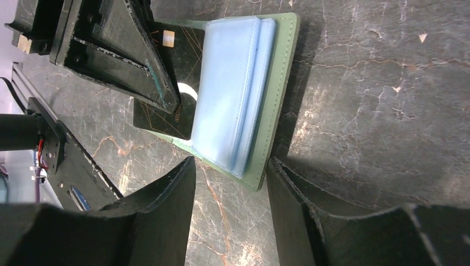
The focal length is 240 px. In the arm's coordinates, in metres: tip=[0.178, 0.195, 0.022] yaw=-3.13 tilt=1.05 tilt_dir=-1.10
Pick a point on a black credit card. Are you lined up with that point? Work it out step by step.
Black credit card: pixel (167, 123)
Where the gripper would land if lowered vertically: (235, 160)
Gap right in the picture ≈ -0.069 m
Gap up in the picture ≈ 0.025 m
Picture right, in the arm's axes = (cos(yaw), sin(yaw)) = (cos(-3.13), sin(-3.13)) = (-1.000, -0.012)
Picture up, in the arm's axes = (-sin(yaw), cos(yaw)) = (0.012, -1.000)
Move = gap right × picture right + gap up × picture up = -0.069 × (-1.000, -0.012) + 0.025 × (0.012, -1.000) = (0.069, -0.024) m
Goal = tip + move = (0.178, 0.195) + (0.069, -0.024) = (0.247, 0.171) m
Length of the move = √(0.069² + (-0.024)²) = 0.073 m
Lined up (within 0.02 m)? 0.073 ≥ 0.02, so no
